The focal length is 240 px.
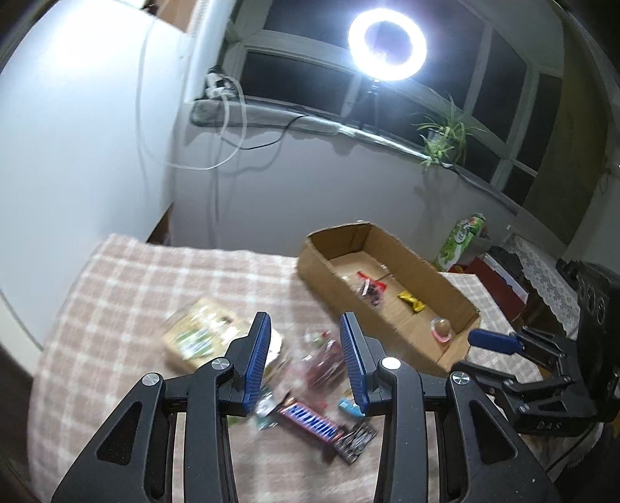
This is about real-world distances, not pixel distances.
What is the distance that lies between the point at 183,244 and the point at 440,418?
0.858 m

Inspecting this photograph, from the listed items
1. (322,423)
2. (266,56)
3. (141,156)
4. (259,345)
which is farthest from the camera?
(266,56)

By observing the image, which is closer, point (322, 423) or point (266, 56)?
point (322, 423)

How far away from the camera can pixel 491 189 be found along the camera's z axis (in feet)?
5.325

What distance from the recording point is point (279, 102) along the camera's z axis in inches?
45.35

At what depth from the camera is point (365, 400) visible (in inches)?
2.65

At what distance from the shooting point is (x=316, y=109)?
3.966 ft

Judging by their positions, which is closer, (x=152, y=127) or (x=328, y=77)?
(x=152, y=127)

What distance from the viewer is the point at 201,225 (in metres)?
0.731

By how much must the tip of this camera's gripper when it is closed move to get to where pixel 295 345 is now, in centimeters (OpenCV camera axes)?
(-1.2, 6.3, 12.2)

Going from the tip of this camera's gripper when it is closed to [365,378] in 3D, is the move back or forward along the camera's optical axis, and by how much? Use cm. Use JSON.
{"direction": "back", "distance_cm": 5.5}

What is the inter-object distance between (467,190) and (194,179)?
100.5 centimetres

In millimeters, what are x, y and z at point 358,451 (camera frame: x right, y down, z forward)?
(48, 175, 158)

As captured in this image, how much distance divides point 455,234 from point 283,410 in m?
1.007

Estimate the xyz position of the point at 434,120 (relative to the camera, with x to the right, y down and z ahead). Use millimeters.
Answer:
(882, -943, 1266)

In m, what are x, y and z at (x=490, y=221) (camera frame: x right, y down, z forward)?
(0.909, -0.179, 0.904)

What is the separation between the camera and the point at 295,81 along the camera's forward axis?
108.6 centimetres

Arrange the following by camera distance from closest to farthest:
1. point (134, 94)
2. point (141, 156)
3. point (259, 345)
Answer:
point (259, 345)
point (134, 94)
point (141, 156)

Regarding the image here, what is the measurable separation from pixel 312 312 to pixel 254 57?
1386 millimetres

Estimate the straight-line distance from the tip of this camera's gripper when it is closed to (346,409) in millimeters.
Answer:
129

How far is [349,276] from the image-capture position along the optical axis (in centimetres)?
36.8

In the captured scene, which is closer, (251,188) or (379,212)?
(251,188)

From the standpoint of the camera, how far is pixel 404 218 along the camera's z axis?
0.833 m

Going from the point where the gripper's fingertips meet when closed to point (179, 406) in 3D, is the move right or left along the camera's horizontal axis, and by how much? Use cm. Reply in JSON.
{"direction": "left", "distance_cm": 4.3}

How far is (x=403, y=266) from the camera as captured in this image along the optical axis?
1.254 feet

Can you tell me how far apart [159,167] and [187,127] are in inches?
5.91

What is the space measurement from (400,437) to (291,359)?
0.205m
